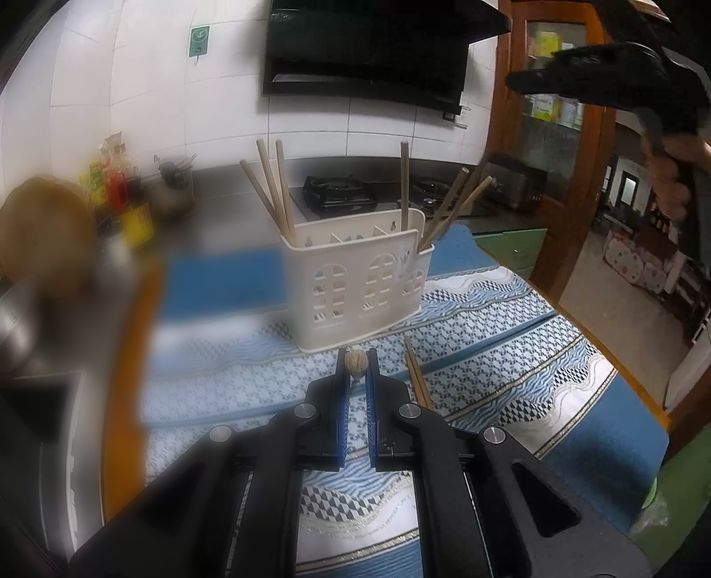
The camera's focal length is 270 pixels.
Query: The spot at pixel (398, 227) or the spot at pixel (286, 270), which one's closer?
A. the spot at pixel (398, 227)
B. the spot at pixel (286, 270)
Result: B
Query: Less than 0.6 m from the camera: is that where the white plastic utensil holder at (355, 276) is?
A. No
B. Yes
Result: B
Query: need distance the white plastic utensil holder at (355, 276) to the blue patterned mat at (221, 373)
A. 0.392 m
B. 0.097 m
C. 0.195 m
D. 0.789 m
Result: C
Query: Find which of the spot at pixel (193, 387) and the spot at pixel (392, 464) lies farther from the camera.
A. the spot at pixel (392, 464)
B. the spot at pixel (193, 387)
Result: B
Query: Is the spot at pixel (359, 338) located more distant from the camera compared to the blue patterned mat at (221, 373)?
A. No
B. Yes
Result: B
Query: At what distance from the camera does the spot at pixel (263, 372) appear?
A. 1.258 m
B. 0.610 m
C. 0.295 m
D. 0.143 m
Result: C
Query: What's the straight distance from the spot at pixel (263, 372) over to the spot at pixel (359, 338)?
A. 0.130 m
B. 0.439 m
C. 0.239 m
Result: A
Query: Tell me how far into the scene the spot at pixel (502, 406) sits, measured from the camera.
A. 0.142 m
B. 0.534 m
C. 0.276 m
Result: C
